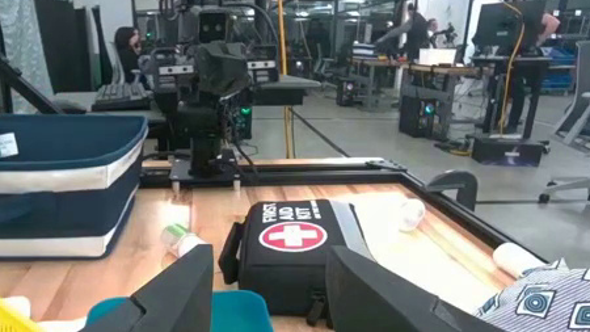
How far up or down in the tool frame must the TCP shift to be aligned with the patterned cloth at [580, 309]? down 90 mm
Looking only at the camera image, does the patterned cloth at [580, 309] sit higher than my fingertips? no
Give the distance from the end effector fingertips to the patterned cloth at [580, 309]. 227 mm
